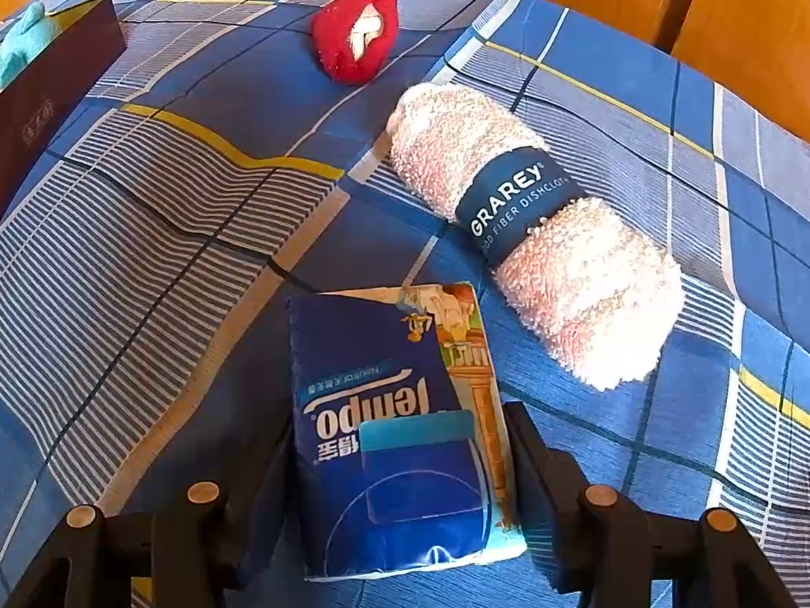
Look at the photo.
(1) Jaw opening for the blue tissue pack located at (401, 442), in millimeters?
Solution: Around 49 mm.
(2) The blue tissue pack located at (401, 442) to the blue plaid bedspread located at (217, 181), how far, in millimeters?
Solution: Around 136 mm.
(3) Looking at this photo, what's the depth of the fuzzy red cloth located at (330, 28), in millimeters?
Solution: Around 190 mm.
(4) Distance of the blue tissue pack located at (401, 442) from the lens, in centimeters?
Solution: Around 9.2 cm.
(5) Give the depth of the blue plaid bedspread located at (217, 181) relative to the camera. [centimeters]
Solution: Around 16.9 cm.
